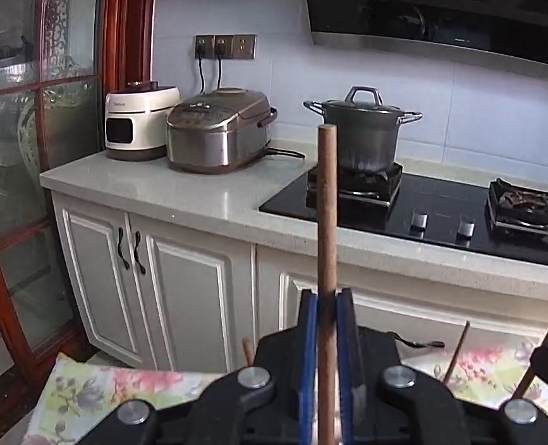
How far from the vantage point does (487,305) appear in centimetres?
67.5

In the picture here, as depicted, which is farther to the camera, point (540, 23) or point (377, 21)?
point (377, 21)

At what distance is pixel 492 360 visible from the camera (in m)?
0.549

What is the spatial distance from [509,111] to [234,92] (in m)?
0.852

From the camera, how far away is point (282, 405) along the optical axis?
0.074 meters

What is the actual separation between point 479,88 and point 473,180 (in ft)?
0.960

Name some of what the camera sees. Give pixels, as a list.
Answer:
- upright chopstick (327, 231)

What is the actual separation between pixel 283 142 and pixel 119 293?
2.466ft

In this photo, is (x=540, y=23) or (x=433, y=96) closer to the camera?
(x=540, y=23)

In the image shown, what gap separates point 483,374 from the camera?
52.1 cm

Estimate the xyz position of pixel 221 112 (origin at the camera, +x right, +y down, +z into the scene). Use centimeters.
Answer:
(-14.9, -30.1, 103.8)

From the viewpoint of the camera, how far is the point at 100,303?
4.036 feet

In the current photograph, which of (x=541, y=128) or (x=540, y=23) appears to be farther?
(x=541, y=128)

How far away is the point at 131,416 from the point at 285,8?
134.3 cm

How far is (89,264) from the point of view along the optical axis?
3.827 feet

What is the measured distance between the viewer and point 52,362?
134.9 cm

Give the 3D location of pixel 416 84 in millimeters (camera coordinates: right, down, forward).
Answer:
(436, -429, 1099)

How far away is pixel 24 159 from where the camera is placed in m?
1.189
